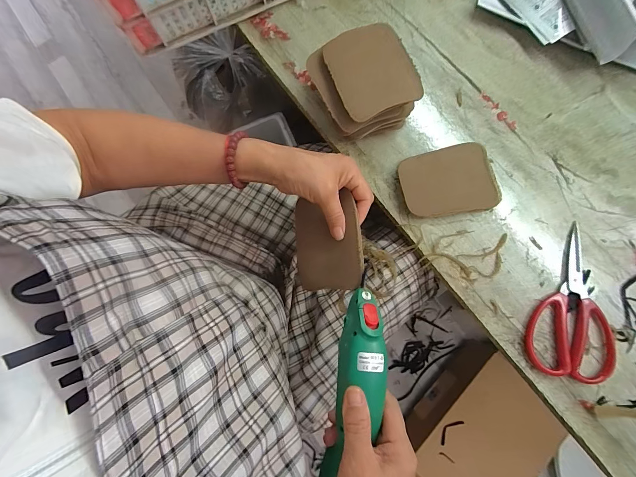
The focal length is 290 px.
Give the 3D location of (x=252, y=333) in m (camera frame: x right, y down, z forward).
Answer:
(-0.059, 0.085, 0.265)

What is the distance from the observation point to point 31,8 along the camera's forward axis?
1267 mm

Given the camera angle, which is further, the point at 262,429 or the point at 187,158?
the point at 187,158

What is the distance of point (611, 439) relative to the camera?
0.343m

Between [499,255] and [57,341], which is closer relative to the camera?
[57,341]

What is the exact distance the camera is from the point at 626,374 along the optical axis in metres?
0.355

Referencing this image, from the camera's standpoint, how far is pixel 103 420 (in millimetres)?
147

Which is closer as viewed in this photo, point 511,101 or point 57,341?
point 57,341

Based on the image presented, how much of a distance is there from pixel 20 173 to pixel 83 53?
4.473 ft

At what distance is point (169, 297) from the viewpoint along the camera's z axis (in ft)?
0.648

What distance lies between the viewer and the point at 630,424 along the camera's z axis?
0.348m

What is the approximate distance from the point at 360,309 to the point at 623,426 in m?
0.360

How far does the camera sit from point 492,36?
44.5cm

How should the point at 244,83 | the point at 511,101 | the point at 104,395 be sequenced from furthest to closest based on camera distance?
the point at 244,83
the point at 511,101
the point at 104,395

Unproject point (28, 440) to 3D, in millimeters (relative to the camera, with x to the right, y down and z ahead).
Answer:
(-139, 97, 142)

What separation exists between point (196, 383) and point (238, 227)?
26.1 cm

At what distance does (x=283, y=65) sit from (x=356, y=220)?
28.3cm

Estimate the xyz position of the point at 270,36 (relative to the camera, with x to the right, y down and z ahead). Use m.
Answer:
(-0.074, -0.310, 0.453)

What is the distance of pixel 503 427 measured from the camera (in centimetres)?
71.3

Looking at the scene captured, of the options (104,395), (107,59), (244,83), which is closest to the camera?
(104,395)

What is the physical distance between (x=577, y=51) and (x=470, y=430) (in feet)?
2.653

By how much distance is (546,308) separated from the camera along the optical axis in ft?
1.209

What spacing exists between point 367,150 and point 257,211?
179mm
